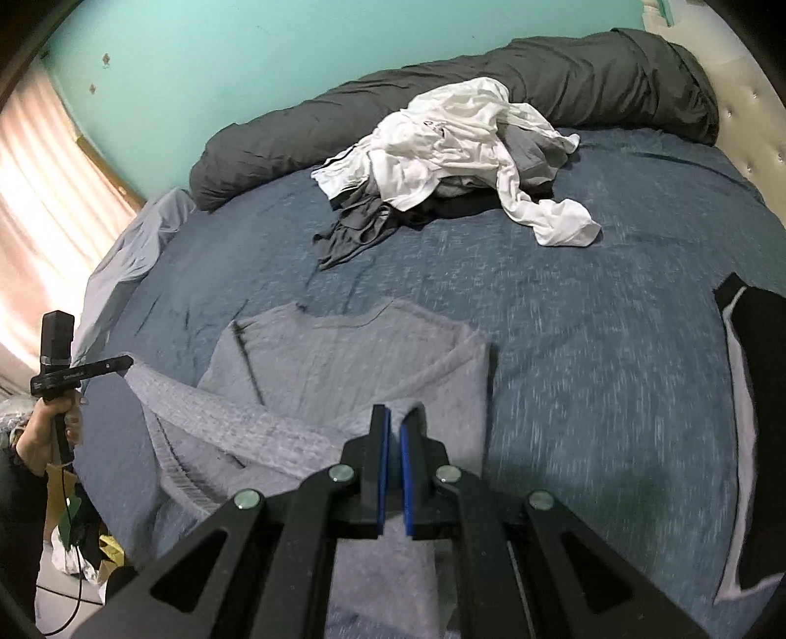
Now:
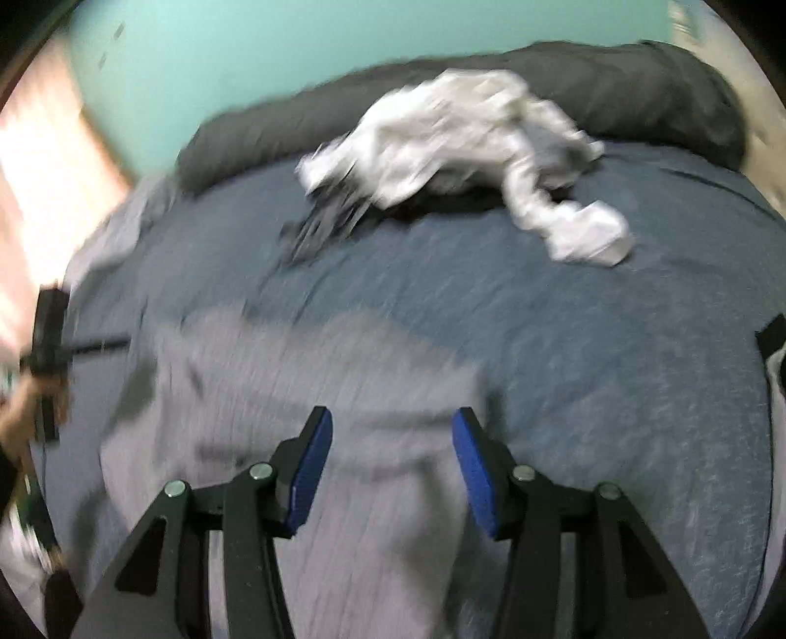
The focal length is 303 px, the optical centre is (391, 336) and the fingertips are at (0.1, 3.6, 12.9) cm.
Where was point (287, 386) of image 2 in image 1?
[344, 359]
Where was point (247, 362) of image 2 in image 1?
[308, 345]
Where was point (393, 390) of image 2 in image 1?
[425, 352]
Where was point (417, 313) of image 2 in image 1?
[438, 295]
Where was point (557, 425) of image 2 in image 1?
[545, 365]
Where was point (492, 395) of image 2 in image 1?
[497, 349]
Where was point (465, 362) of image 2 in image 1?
[476, 327]
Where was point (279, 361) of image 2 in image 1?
[335, 342]
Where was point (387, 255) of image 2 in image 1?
[409, 251]
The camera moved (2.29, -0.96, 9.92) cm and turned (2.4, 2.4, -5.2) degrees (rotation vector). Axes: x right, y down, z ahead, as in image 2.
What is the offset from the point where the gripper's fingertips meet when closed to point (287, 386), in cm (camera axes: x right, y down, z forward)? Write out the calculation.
Same point in image 1: (344, 359)
Lens distortion: too large to triangulate
Depth by eye ≈ 25.7 cm
Right of the camera ≈ -9.4 cm
Down from the camera ≈ 4.5 cm
Offset = (right, down, depth) − fingertips = (-9.4, 4.5, 25.7) − (0.1, 3.6, 12.9) = (-9.5, 0.9, 12.8) cm
Is that point where the fingertips would close? no
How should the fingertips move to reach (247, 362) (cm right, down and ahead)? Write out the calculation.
Same point in image 1: (308, 345)
Lens distortion: too large to triangulate
Depth by eye ≈ 28.6 cm
Right of the camera ≈ -14.8 cm
Down from the camera ≈ 2.7 cm
Offset = (right, down, depth) − fingertips = (-14.8, 2.7, 28.6) − (0.1, 3.6, 12.9) = (-14.9, -0.9, 15.7) cm
Is that point where the fingertips would close? no
